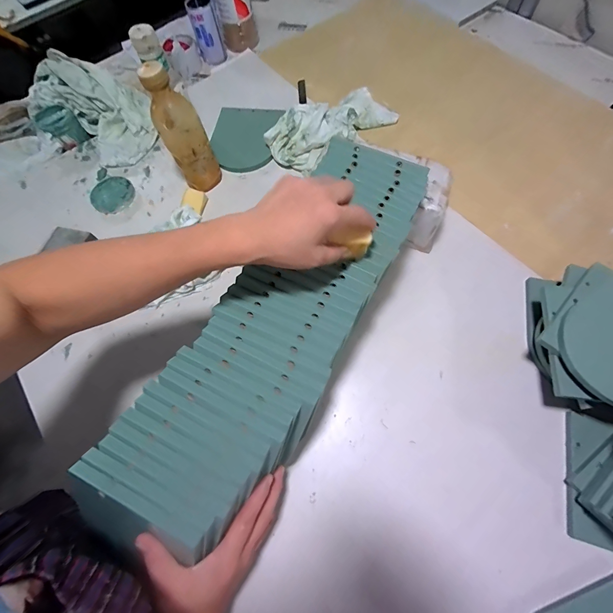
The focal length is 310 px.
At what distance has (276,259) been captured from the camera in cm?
29.3

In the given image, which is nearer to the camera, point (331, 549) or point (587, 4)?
point (331, 549)

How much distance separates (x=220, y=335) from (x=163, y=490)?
156 millimetres

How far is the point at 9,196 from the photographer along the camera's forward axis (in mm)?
663

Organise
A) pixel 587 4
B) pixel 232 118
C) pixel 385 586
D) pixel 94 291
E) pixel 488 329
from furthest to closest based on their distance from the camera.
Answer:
pixel 587 4 > pixel 232 118 > pixel 488 329 > pixel 385 586 > pixel 94 291

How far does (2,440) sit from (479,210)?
1.94m

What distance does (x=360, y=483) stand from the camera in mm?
410

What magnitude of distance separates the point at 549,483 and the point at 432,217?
1.262ft

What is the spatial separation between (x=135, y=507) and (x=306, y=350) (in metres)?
0.22

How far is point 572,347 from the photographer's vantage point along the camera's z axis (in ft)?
1.32

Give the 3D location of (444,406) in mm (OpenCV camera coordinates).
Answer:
(194, 140, 441)

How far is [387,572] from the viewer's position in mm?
373

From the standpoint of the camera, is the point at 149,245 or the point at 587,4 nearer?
the point at 149,245

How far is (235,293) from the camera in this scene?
14.42 inches

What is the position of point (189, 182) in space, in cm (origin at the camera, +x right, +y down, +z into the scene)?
(-24.2, -25.5, 64.5)

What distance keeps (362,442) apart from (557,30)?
3.618 ft

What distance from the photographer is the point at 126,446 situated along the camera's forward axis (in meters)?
0.31

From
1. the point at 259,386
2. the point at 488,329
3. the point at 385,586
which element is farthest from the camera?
the point at 488,329

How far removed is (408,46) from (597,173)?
52.6 centimetres

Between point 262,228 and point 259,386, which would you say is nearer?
point 262,228

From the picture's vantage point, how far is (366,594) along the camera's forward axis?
369 mm

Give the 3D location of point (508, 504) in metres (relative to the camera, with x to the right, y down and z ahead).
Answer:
(0.256, 0.251, 0.396)

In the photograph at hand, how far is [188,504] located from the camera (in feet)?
0.96
